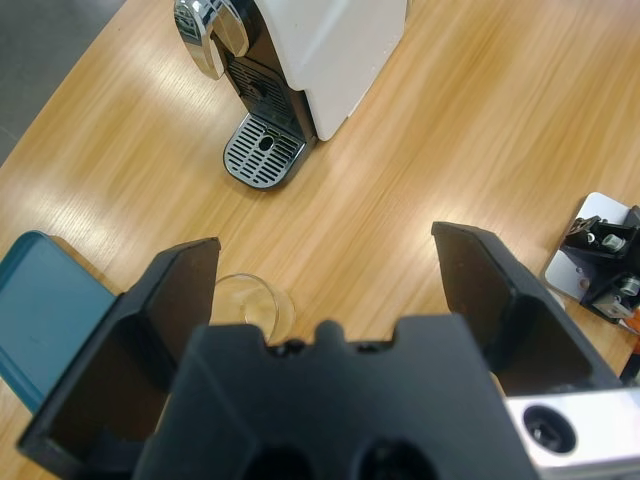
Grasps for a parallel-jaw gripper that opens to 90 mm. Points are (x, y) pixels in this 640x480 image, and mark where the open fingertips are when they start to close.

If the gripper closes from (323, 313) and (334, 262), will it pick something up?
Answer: No

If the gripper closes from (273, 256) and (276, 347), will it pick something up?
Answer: Yes

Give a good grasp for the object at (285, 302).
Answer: [[254, 313], [303, 313]]

